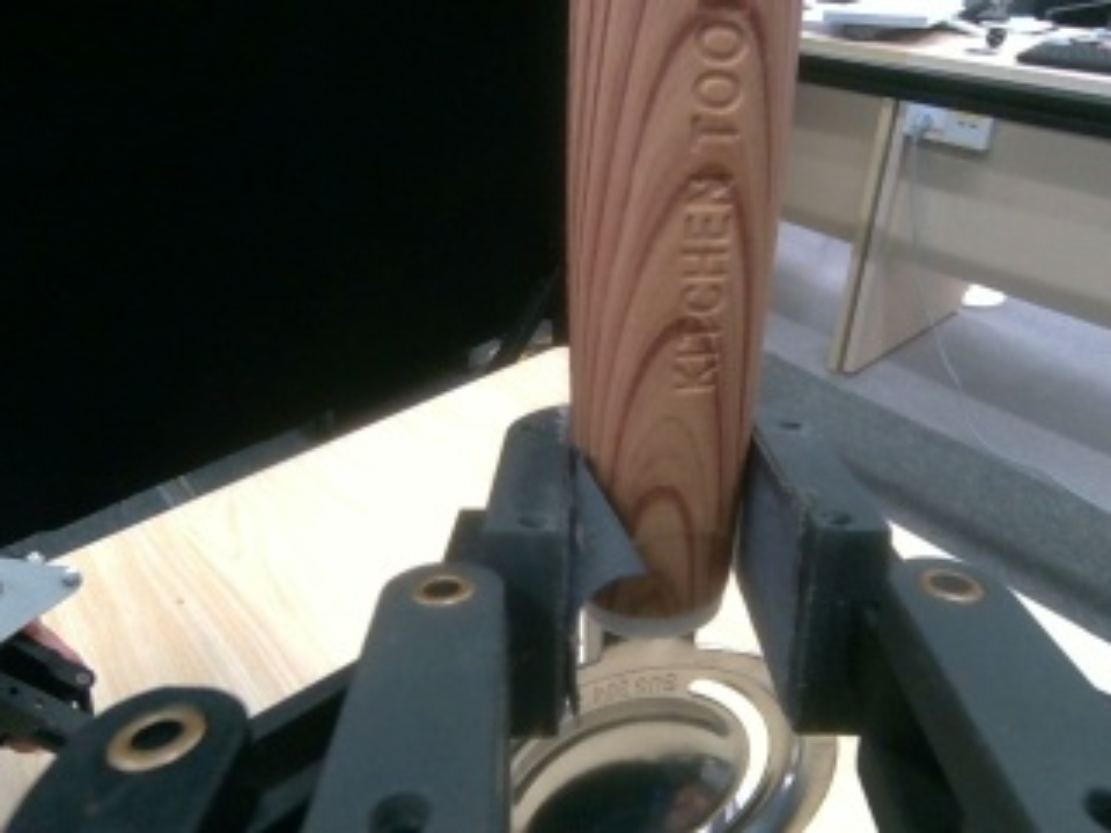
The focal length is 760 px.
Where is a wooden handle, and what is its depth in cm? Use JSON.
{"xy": [682, 60], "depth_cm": 7.4}
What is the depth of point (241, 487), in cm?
55.4
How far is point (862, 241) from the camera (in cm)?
172.4
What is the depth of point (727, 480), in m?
0.093
